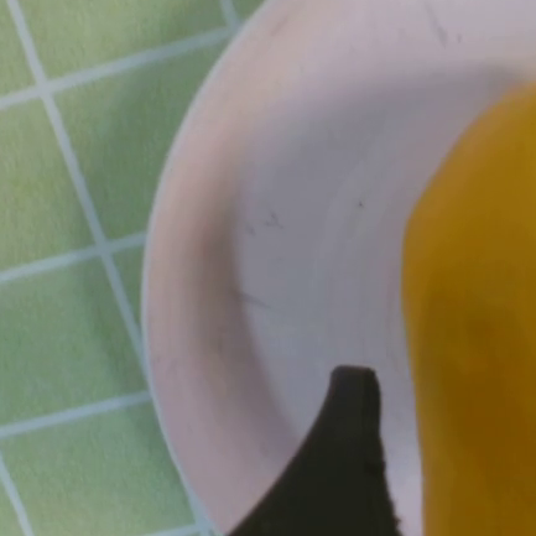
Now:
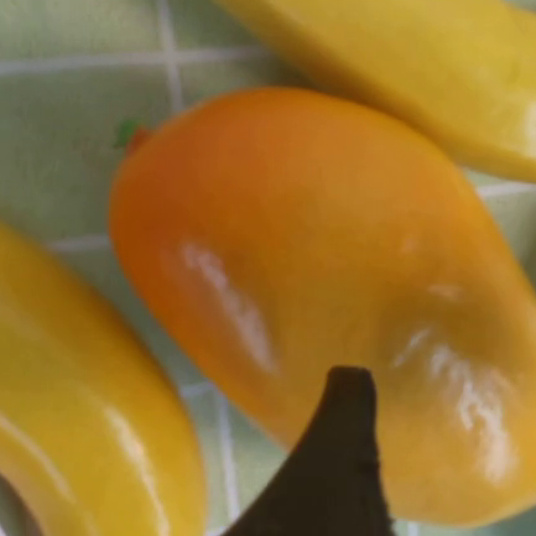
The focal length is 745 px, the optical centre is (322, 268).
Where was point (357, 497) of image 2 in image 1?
on the gripper
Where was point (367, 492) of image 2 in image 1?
on the gripper
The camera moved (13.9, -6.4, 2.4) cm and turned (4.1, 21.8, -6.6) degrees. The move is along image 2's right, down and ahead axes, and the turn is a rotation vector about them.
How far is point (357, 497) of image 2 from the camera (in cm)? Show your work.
In image 1: it moves with the camera, so can't triangulate
Depth by eye ≈ 7.6 cm
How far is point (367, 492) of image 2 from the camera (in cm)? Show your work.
In image 1: it moves with the camera, so can't triangulate
Depth by eye ≈ 8.0 cm
